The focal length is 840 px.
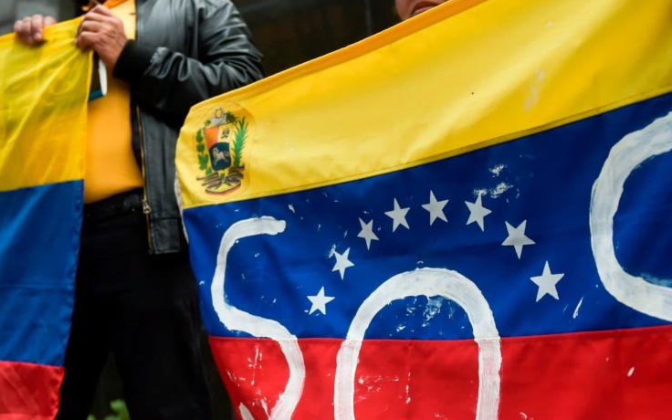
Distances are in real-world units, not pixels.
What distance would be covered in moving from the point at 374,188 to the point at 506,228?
341 millimetres

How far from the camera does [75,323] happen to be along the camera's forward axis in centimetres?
223

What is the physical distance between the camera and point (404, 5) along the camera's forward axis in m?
2.08

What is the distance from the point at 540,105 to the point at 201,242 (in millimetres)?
924

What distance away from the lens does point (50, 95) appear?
7.91 ft

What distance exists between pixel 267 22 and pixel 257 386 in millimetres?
4245

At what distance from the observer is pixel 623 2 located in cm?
158

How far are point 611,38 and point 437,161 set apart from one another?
1.37 ft

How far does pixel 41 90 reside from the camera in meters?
2.43

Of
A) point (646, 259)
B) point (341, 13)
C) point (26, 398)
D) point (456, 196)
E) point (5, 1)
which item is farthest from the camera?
point (5, 1)

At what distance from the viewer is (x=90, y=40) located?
228 centimetres

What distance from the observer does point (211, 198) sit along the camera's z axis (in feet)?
7.07

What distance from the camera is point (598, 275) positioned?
1.53 metres

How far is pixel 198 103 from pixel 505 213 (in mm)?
977

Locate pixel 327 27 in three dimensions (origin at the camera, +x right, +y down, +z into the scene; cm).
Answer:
(-6, -121, 557)

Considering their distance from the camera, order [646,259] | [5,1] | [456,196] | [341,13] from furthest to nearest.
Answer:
1. [5,1]
2. [341,13]
3. [456,196]
4. [646,259]

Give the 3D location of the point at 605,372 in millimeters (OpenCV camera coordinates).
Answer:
(466, 281, 1487)

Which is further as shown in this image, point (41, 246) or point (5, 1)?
point (5, 1)

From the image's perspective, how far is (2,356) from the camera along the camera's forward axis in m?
2.23

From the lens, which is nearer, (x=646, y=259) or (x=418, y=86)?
(x=646, y=259)

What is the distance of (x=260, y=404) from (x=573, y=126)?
36.7 inches

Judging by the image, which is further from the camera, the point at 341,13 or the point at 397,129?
the point at 341,13

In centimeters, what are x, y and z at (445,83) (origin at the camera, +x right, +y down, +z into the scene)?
(24, -28, 184)
